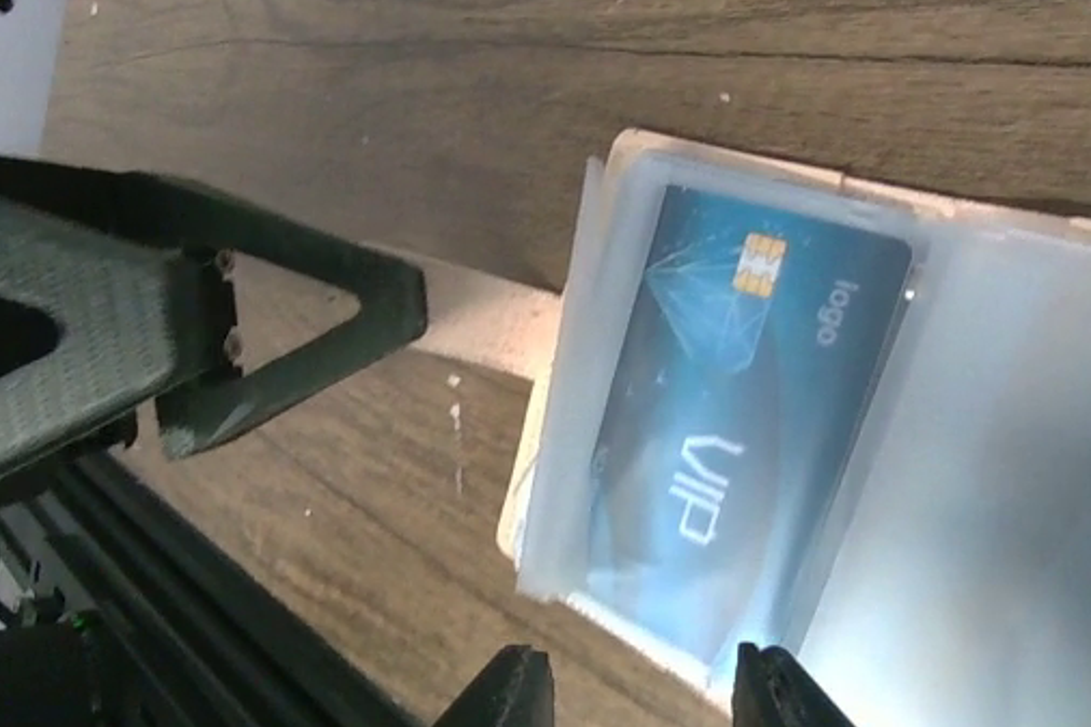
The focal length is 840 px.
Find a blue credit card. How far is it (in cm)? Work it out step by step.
Position in the image: (766, 307)
Edges: (673, 644), (793, 214)
Apparent size = sqrt((793 - 673)**2 + (644 - 214)**2) = 446 px
Real size ~ 8.6 cm
Distance = focal length * real size / apparent size = 840 * 8.6 / 446 = 16.2 cm
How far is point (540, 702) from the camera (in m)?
0.091
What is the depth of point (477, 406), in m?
0.220
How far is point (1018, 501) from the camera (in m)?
0.126
